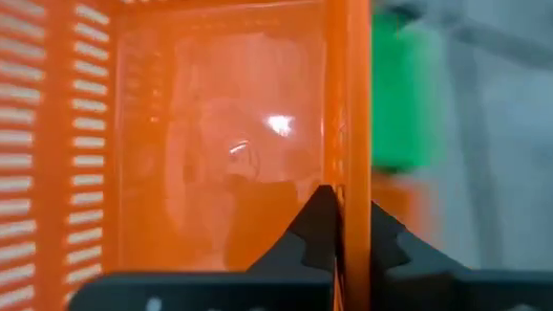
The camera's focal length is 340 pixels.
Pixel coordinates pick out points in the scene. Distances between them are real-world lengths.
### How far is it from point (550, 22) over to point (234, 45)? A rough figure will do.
2.74m.

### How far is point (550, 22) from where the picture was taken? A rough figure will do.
2.09m.

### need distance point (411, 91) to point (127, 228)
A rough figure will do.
0.33m.

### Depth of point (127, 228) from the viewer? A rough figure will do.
0.21m.

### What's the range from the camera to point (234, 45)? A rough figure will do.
0.20m.

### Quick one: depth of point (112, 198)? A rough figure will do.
0.21m.

